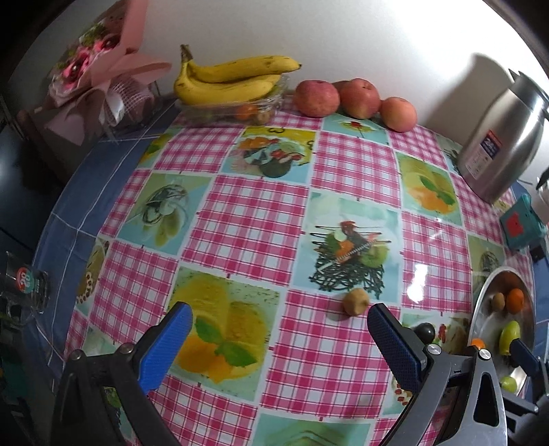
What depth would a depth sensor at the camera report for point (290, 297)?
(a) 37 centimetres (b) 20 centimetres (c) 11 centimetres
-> b
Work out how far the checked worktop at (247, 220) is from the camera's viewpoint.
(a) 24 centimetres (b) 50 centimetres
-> a
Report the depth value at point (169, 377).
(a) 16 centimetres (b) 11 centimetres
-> a
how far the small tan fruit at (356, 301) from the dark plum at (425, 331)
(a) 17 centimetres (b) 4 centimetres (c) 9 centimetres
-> c
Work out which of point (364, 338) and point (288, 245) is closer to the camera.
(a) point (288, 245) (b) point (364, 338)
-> b
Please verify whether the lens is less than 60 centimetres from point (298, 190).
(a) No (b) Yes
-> b
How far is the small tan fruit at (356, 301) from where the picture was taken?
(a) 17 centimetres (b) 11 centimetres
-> a
